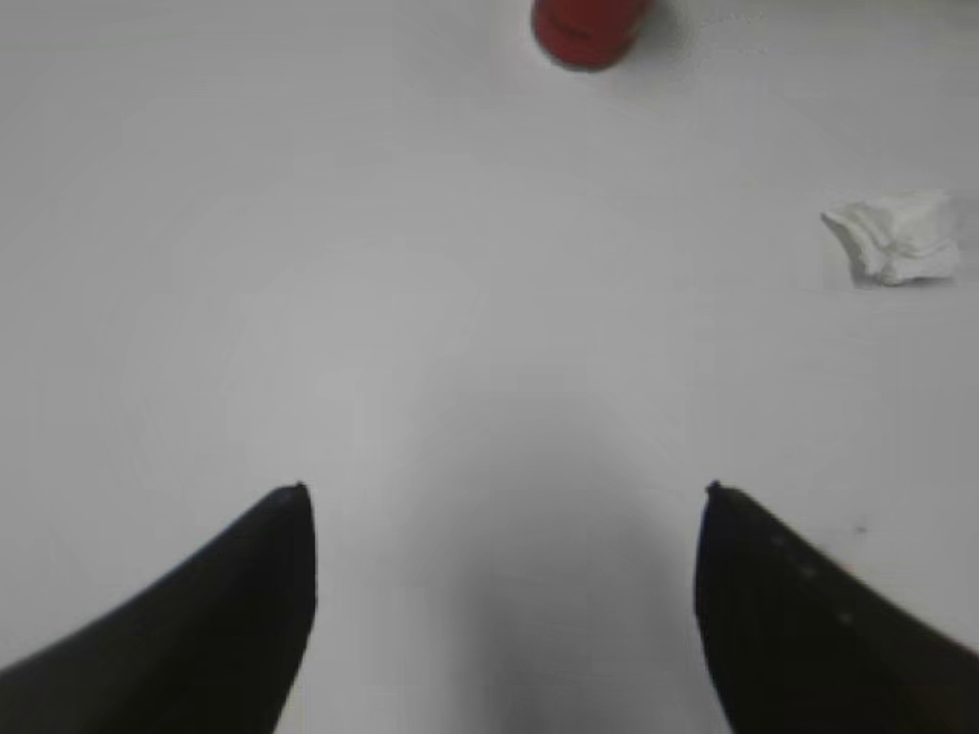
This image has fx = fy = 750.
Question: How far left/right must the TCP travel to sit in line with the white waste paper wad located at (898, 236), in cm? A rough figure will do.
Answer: Right: 19 cm.

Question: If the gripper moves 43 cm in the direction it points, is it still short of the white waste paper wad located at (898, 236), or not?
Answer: No.

